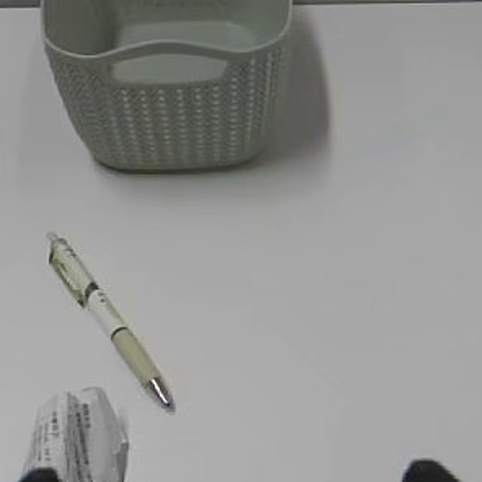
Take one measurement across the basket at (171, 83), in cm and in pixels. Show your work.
Physical size ≈ 13.2 cm
Edges: (57, 84), (284, 84)
Size in the image = 284 - 57 = 227 px
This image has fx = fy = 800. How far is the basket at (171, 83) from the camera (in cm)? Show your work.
Distance = focal length × physical size / size in the image = 800 × 13.2 / 227 = 46.5 cm
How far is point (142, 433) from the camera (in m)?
0.395
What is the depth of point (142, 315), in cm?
44.1
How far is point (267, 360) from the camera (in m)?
0.421
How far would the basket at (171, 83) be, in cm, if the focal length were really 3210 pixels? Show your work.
Distance = focal length × physical size / size in the image = 3210 × 13.2 / 227 = 186.7 cm
